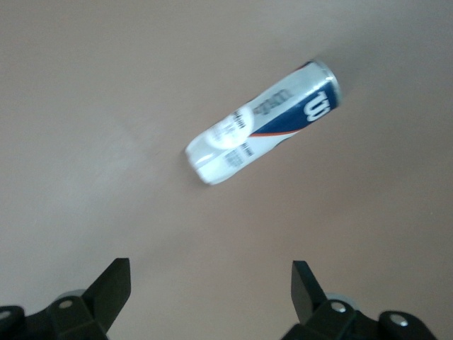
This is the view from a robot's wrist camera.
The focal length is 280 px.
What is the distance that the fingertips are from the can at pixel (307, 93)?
about 26.6 centimetres
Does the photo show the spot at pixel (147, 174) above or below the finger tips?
above
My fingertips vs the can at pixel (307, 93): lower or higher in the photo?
lower
